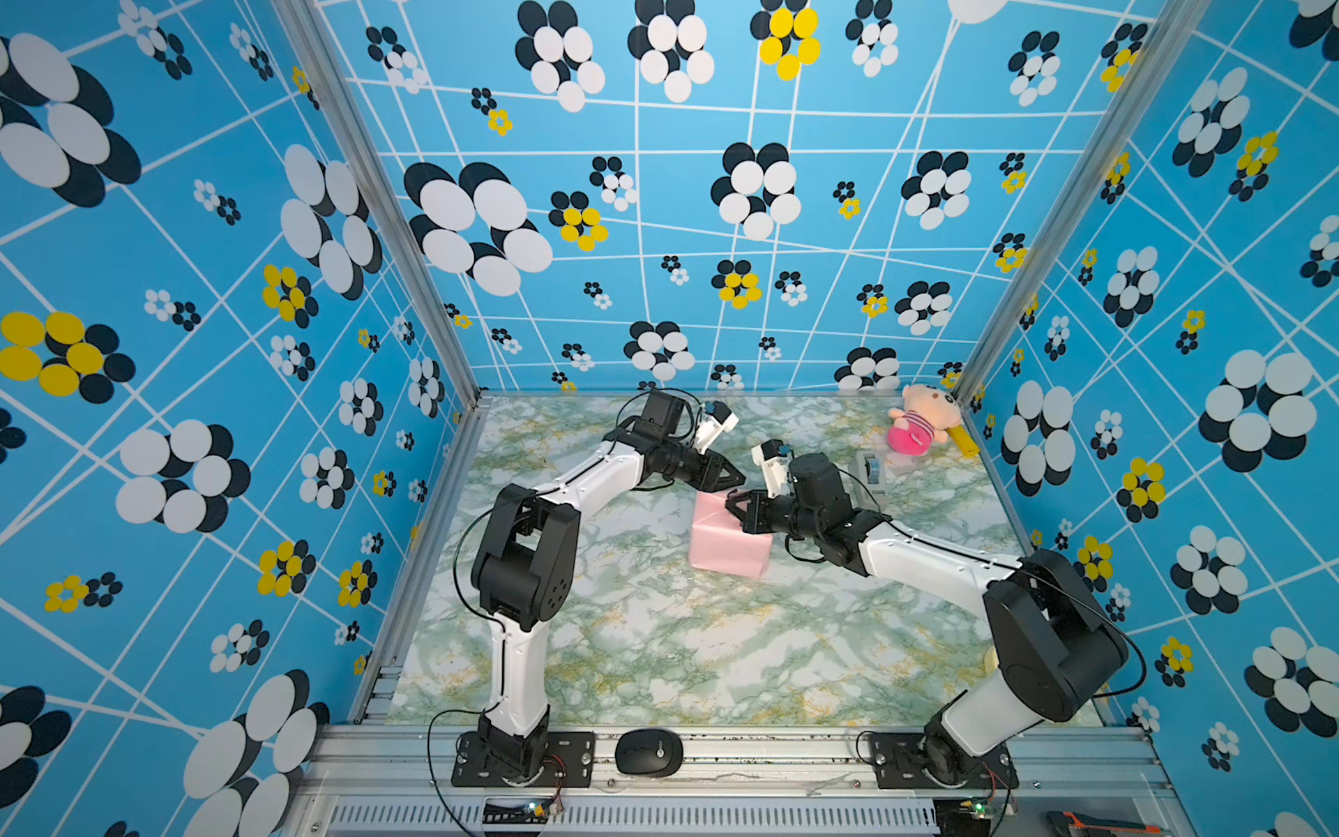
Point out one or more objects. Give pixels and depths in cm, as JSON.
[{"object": "pink plush pig toy", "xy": [927, 415], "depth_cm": 109.5}]
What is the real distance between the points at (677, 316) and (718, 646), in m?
0.674
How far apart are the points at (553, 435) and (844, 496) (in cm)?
68.2
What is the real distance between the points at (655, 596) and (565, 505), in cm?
42.6
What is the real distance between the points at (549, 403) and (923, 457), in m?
0.851
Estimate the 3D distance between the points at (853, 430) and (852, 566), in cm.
55.5
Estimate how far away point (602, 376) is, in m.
1.240
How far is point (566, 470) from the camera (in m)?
1.095
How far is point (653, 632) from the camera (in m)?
0.877
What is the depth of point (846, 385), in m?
1.256
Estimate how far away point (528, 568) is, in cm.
53.2
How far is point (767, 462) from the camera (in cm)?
81.1
